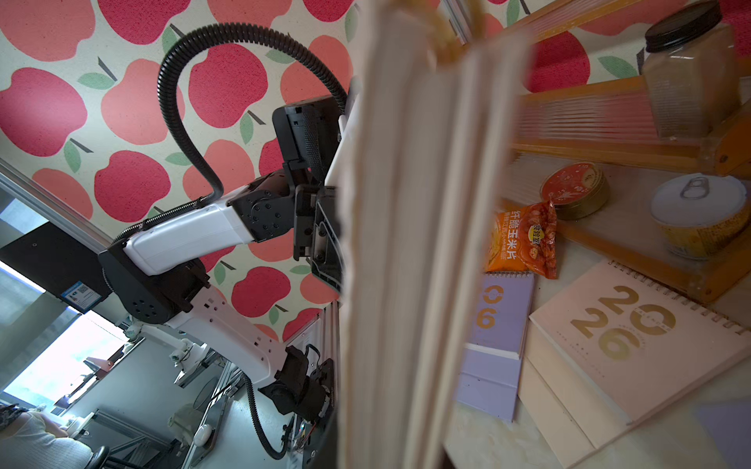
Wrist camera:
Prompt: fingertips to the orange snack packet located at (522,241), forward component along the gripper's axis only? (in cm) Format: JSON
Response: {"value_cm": 33.3}

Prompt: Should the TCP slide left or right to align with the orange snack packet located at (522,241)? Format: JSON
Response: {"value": "right"}

